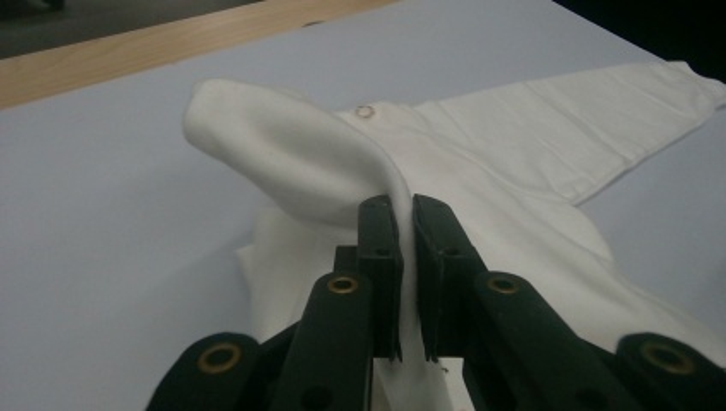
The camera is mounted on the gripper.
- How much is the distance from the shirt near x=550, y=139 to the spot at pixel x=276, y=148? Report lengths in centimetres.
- roughly 22.1 centimetres
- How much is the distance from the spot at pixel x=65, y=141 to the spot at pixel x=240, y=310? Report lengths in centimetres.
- roughly 15.6 centimetres
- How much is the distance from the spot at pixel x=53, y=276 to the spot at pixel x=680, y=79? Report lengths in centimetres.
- roughly 48.0 centimetres
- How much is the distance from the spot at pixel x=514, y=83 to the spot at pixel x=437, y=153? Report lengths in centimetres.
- roughly 12.7 centimetres
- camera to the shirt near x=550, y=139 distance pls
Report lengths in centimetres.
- roughly 26.4 centimetres
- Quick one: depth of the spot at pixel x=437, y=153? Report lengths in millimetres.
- roughly 232 millimetres
